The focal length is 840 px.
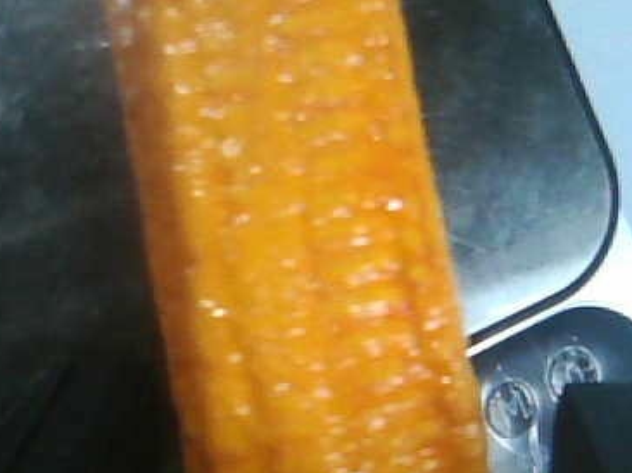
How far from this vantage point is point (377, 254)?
3.85 inches

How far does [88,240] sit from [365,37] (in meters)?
0.055

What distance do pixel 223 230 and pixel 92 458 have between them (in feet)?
0.092

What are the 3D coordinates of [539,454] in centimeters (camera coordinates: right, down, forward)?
(4.2, 4.1, 15.9)

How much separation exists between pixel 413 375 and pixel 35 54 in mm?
76

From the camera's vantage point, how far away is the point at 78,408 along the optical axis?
10.1 cm

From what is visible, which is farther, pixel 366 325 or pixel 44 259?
pixel 44 259

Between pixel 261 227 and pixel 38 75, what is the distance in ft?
0.179

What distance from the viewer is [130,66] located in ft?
0.338

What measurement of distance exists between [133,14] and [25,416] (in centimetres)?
4.8

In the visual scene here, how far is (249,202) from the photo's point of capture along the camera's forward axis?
0.096 m

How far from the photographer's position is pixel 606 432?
0.317 ft

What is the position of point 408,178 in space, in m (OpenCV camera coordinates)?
(0.011, -0.007, 0.101)

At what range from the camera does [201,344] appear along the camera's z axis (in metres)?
0.096

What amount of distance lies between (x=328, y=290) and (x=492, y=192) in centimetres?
5.9

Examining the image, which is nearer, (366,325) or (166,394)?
(366,325)

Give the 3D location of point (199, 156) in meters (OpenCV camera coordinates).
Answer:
(-0.013, -0.009, 0.097)

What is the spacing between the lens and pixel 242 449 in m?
0.095

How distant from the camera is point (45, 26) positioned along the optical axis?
0.131 metres

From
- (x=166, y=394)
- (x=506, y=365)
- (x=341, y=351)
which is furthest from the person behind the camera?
(x=506, y=365)

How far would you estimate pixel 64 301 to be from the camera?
0.129 meters

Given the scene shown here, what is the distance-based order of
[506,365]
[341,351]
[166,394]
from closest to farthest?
1. [341,351]
2. [166,394]
3. [506,365]

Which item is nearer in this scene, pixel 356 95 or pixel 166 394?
pixel 356 95
